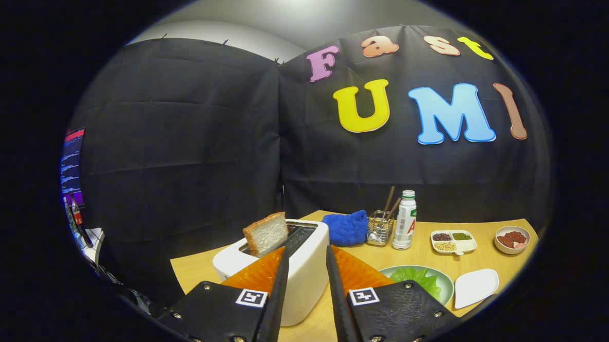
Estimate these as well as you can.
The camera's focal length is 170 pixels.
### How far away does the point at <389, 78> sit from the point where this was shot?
0.642 m

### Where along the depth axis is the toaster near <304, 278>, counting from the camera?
0.181 m

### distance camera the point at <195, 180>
0.759 m

